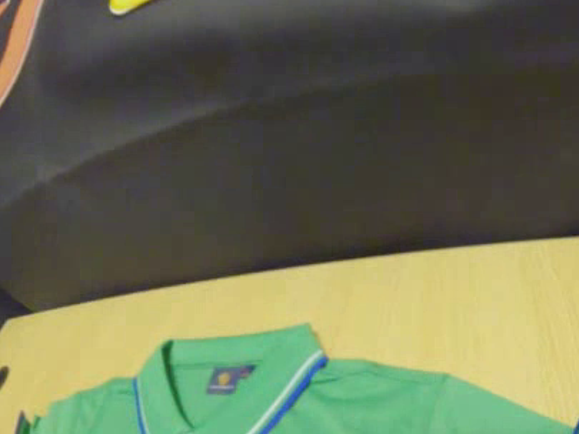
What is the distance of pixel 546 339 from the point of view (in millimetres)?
264

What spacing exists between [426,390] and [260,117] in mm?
294

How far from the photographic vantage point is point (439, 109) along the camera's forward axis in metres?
0.361

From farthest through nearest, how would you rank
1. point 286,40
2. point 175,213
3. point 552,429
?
1. point 175,213
2. point 286,40
3. point 552,429

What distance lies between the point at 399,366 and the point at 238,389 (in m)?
0.125

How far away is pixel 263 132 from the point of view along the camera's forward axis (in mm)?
419

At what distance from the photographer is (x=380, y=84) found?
0.367 meters

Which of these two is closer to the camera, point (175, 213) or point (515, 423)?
point (515, 423)

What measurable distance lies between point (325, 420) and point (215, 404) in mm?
99

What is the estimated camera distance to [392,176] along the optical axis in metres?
0.405

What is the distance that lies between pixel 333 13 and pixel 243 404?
1.103 feet

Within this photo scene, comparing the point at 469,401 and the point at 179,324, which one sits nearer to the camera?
the point at 469,401

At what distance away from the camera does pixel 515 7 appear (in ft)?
0.986

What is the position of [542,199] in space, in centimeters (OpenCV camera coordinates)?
(22.1, -2.4, 36.9)

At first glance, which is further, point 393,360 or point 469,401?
point 393,360

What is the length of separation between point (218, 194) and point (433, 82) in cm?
23.3

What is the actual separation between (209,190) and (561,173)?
333 mm

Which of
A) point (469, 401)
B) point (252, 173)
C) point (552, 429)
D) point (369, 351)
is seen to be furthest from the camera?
point (252, 173)

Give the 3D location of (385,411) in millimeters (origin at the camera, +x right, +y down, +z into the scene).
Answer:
(53, 136, 259)

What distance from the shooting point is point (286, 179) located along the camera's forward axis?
0.437m

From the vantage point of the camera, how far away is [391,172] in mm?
404

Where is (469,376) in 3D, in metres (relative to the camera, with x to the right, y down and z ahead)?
(0.112, 0.116, 0.261)

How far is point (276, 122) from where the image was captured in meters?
0.411
